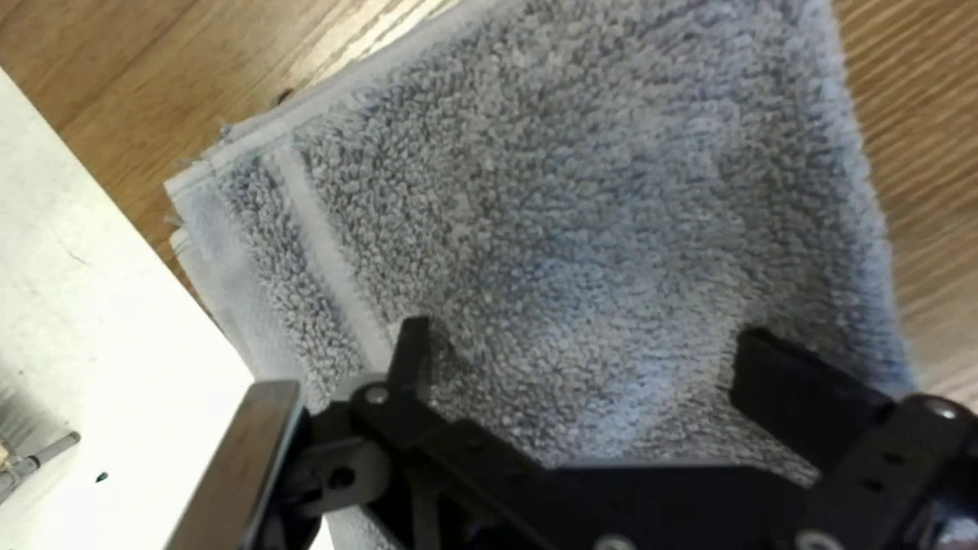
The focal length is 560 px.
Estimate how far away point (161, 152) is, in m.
0.183
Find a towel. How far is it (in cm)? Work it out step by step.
Pixel: (568, 178)
Edges: (173, 241), (886, 241)
Size in pixels = 886 - 173 = 713 px
Physical size ~ 21.0 cm
Depth = focal length * physical size / size in pixels = 560 * 21.0 / 713 = 16.5 cm
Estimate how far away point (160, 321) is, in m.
1.101
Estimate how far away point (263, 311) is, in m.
0.182
